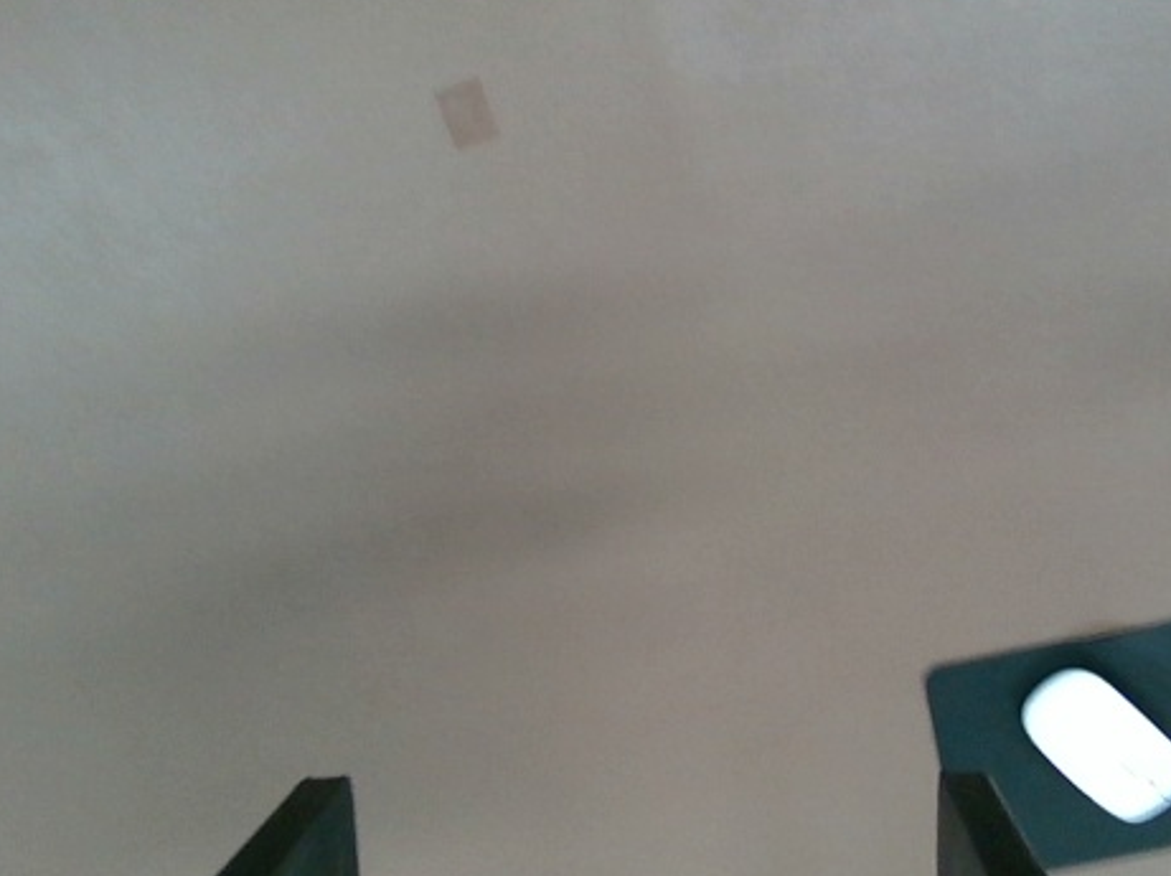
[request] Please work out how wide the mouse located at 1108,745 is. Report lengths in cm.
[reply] ~5.5 centimetres.
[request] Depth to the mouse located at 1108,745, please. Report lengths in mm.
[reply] ~562 millimetres.
